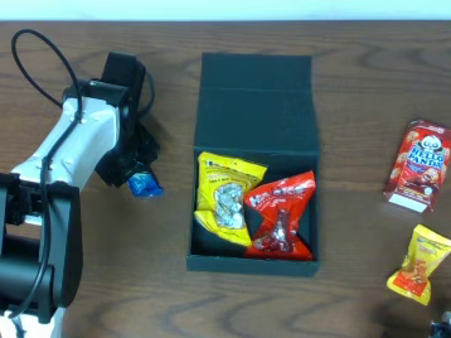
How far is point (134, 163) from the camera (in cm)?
87.5
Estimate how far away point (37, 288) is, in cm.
55.0
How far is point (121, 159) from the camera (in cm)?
84.0
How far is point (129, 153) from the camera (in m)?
0.833
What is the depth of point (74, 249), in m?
0.568
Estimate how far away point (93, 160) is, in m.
0.650
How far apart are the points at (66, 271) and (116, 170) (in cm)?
34.9
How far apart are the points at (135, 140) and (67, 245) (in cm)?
32.4
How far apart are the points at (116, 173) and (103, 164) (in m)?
0.025
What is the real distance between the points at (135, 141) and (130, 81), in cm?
8.8
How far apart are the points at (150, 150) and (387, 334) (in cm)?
43.1
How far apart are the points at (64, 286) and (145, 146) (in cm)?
37.5
